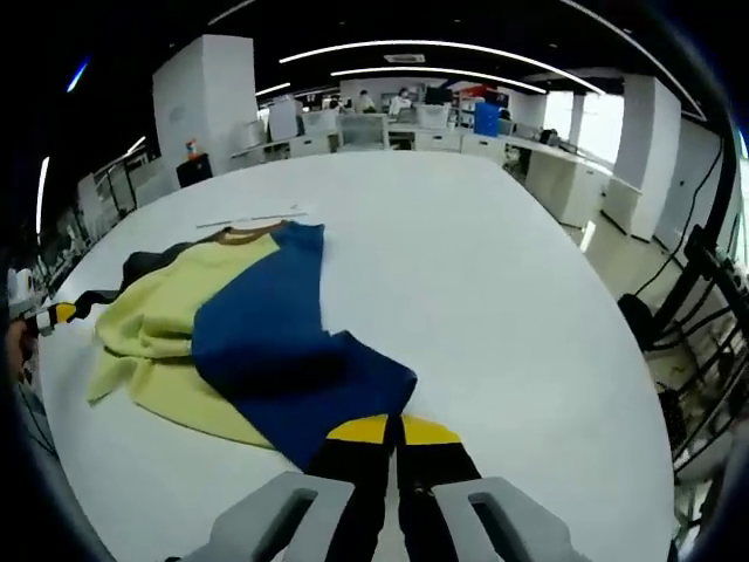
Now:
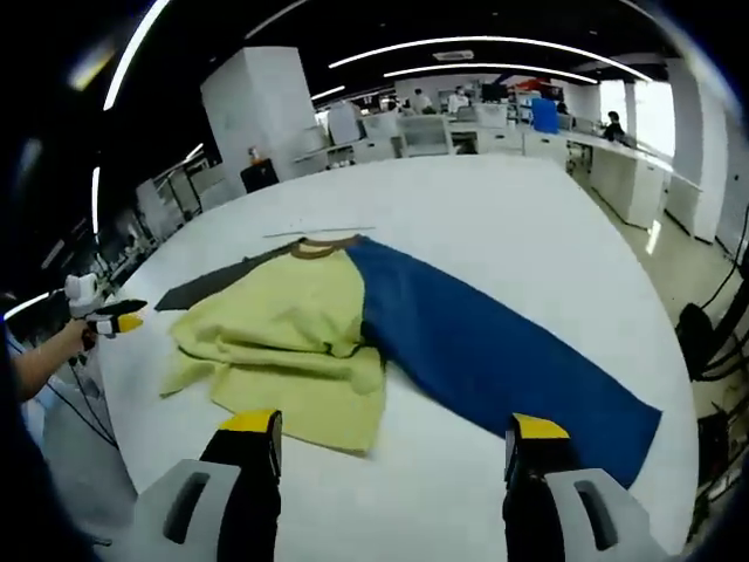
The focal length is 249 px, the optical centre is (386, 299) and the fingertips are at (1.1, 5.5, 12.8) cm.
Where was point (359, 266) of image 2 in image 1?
[283, 249]
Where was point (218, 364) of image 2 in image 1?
[140, 360]
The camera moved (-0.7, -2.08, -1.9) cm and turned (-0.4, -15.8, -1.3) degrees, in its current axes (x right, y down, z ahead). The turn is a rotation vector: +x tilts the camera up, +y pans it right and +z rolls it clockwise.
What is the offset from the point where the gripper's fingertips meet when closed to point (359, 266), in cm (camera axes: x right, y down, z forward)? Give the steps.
In image 1: (283, 249)
Lens distortion: too large to triangulate
Estimated depth: about 31.4 cm
Right of the camera = (x - centre x) * depth / focal length = (359 - 386) * 31.4 / 249 = -3.4 cm
Down from the camera = (y - centre y) * depth / focal length = (266 - 299) * 31.4 / 249 = -4.2 cm
Offset = (right, down, depth) - fingertips = (-3.4, -4.2, 31.4) - (1.1, 5.5, 12.8) = (-4.5, -9.7, 18.6) cm
Between the fingers? no
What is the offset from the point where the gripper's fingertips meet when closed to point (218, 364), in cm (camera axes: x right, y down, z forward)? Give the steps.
In image 1: (140, 360)
Lens distortion: too large to triangulate
Estimated depth: about 24.3 cm
Right of the camera: about -20.3 cm
Down from the camera: about 7.8 cm
Offset = (right, down, depth) - fingertips = (-20.3, 7.8, 24.3) - (1.1, 5.5, 12.8) = (-21.4, 2.3, 11.5) cm
Between the fingers? no
